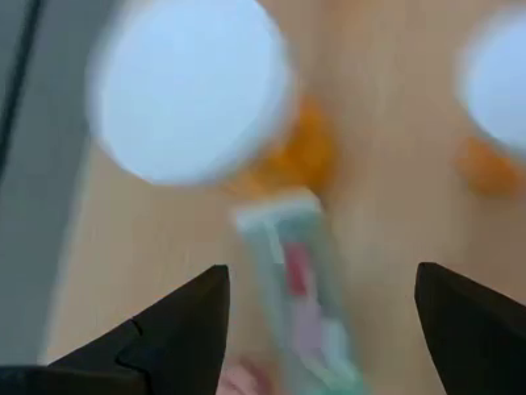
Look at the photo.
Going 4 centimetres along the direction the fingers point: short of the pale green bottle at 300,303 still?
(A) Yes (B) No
(B)

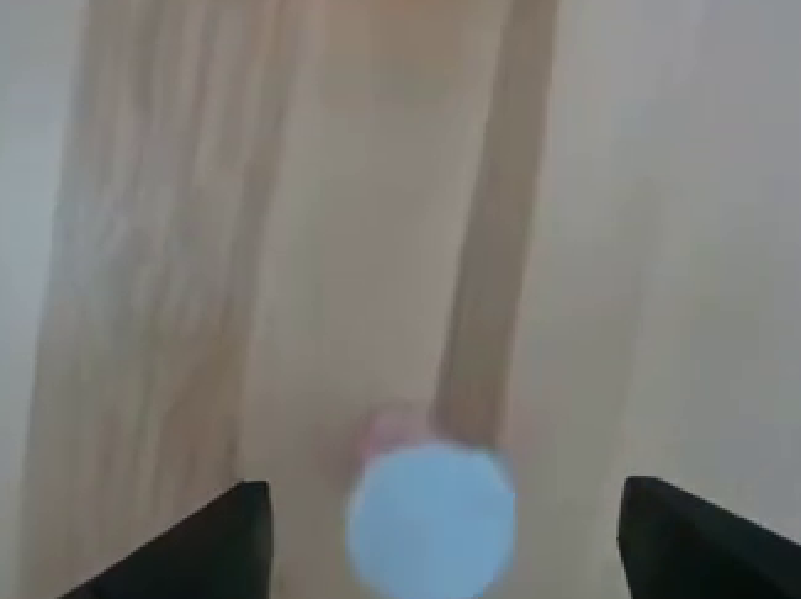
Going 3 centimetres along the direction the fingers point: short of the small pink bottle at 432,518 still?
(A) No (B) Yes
(A)

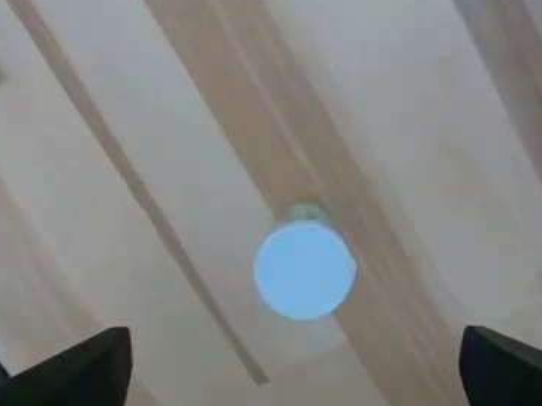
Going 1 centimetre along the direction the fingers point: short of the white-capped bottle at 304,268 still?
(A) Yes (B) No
(A)

